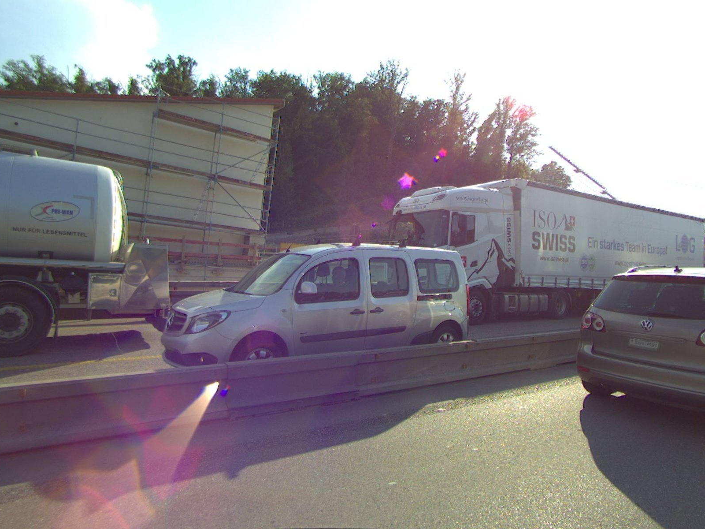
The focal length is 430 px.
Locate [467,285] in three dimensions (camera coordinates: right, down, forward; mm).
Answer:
(1852, 333, 7158)

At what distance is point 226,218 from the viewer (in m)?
19.3

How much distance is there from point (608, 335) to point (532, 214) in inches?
369

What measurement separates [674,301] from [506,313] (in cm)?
1014

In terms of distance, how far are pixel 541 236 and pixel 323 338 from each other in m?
10.3

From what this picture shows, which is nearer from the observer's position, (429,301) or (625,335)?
(625,335)

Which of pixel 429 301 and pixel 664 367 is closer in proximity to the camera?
pixel 664 367

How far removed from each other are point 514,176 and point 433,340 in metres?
8.75

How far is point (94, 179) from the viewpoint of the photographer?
7133 millimetres

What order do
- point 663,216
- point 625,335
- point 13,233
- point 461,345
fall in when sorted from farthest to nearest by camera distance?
point 663,216 > point 13,233 > point 461,345 > point 625,335

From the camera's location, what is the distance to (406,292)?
6.23 meters

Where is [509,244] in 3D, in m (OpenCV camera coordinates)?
(4.46, -0.55, 12.67)

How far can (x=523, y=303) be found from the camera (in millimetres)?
13124

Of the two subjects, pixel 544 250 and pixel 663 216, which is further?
pixel 663 216

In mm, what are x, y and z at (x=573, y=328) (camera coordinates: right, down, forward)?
(2463, 687, 4986)

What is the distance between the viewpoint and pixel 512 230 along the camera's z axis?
12.9 metres

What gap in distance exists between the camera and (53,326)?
8.57 metres

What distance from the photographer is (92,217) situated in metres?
6.97

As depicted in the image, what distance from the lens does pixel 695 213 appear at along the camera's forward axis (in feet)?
67.1

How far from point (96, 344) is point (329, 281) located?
4.56 m

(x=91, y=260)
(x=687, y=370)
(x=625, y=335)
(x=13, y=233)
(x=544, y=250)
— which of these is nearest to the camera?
(x=687, y=370)

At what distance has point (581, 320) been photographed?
501 cm

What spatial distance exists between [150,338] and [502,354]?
5940 millimetres
